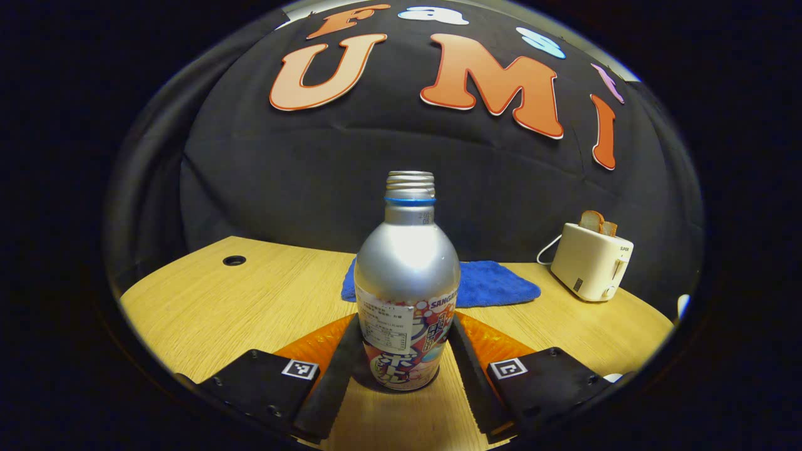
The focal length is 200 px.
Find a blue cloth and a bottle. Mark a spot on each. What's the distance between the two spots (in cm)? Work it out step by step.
Blue cloth: at (491, 285), depth ≈ 23.2 cm
Bottle: at (408, 262), depth ≈ 8.2 cm
Difference across the image ≈ 13.4 cm
Depth difference = 23.2 - 8.2 = 15.0 cm
Distance = √(difference across the image² + depth difference²) = √(13.4² + 15.0²) = 20.1 cm
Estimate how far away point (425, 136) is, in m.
0.26
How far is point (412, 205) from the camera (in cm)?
8.6
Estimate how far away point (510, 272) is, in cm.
27.0
